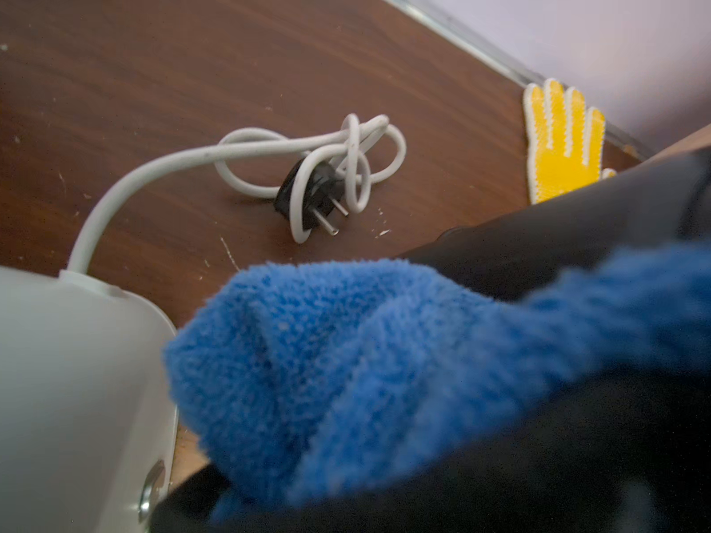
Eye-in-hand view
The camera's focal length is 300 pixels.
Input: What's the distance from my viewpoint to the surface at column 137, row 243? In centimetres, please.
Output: about 18.5 cm
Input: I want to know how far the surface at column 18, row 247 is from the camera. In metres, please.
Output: about 0.163 m
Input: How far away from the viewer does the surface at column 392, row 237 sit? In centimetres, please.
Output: about 26.0 cm
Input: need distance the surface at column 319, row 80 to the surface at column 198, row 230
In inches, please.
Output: about 6.1 in
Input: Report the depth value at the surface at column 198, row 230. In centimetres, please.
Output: about 20.0 cm
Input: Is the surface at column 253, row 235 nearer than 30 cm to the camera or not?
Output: yes
